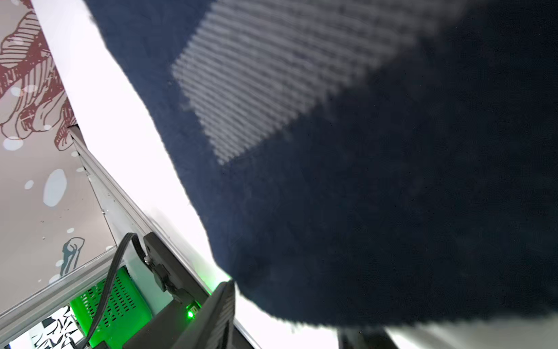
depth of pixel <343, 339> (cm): 8.6
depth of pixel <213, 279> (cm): 19.0
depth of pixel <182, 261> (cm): 23.3
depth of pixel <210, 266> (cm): 18.2
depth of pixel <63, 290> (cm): 47.5
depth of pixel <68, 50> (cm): 18.8
